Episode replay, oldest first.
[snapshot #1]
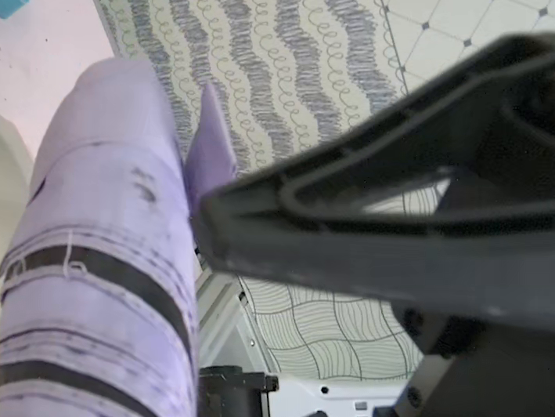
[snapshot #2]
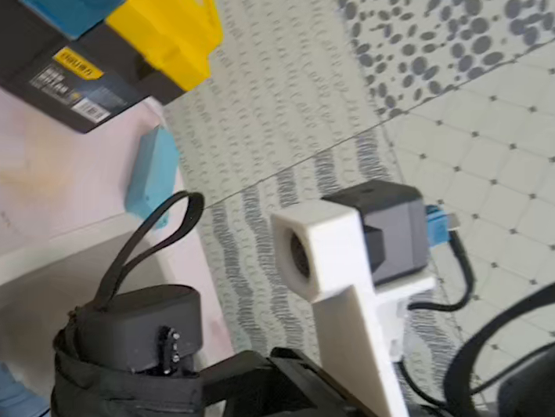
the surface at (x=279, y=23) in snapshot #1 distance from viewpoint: 659 mm.
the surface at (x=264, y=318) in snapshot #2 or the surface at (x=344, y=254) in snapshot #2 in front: The surface at (x=344, y=254) in snapshot #2.
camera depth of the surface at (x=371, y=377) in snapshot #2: 223 mm.
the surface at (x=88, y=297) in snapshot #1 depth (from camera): 85 mm.
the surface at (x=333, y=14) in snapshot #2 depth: 847 mm.
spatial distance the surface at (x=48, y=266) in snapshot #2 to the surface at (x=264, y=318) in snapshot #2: 618 mm.
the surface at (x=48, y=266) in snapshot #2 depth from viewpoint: 241 mm.
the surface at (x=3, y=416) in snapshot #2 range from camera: 279 mm.
